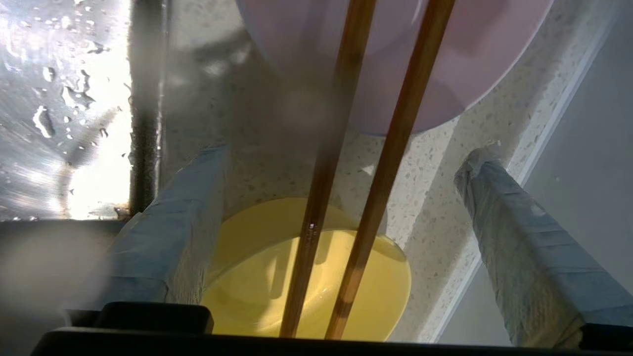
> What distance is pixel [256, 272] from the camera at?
179 mm.
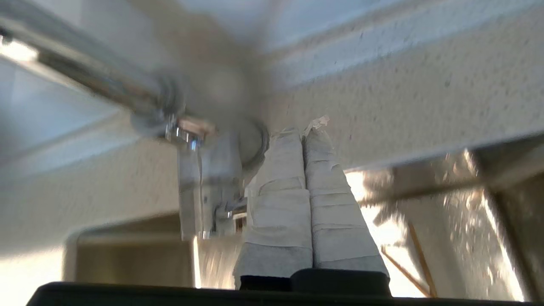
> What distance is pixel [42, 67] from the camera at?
129 mm.
